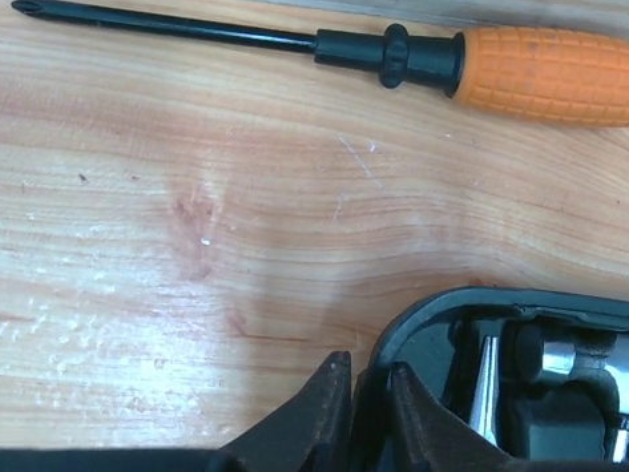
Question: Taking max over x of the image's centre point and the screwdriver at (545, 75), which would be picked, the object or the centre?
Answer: the object

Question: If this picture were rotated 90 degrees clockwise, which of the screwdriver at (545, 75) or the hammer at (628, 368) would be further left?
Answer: the hammer

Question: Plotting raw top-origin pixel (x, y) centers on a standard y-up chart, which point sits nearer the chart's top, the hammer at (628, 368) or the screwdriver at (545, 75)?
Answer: the hammer

